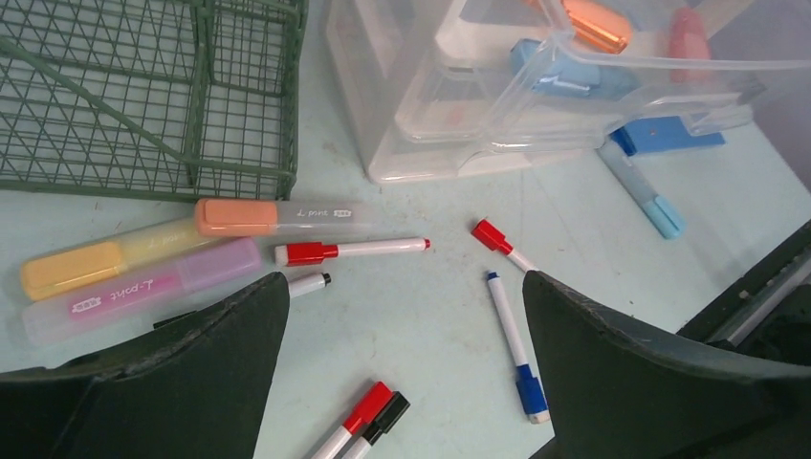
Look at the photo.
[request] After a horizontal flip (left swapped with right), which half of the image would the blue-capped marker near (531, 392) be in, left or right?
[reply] Left.
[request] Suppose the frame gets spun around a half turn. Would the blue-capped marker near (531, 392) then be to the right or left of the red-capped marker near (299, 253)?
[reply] Left.
